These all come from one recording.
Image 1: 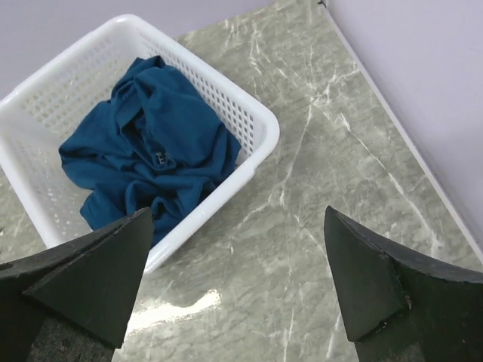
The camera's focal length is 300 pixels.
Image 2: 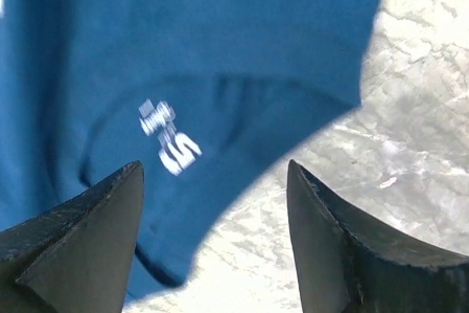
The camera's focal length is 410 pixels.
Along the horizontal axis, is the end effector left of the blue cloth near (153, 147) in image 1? nope
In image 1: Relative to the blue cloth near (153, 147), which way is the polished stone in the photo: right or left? right
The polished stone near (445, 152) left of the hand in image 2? nope
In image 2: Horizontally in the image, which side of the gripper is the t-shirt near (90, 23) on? left
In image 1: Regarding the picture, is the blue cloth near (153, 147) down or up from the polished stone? up
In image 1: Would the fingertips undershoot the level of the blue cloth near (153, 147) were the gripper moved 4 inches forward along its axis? yep
